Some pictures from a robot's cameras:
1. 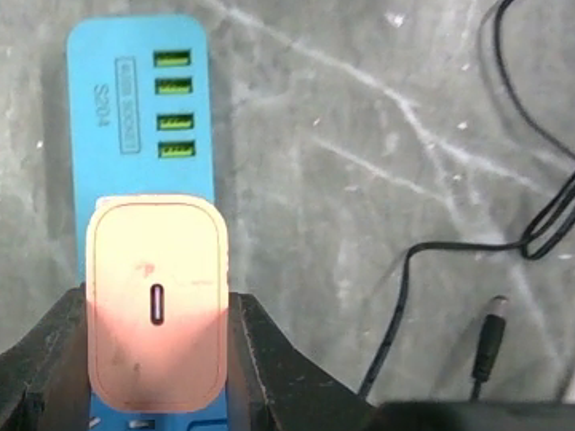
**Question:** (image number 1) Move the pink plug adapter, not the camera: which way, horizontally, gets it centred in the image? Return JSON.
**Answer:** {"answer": "right"}

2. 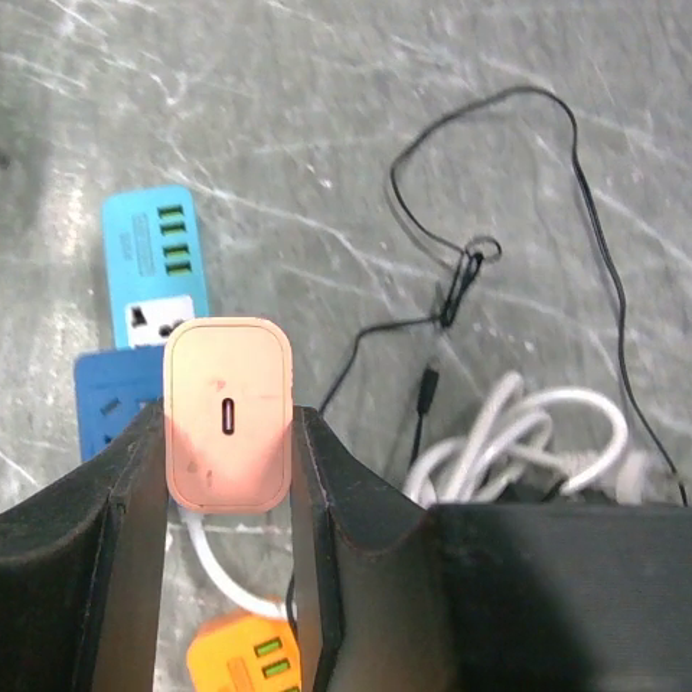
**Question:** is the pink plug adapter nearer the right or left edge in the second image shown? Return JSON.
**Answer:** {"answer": "left"}

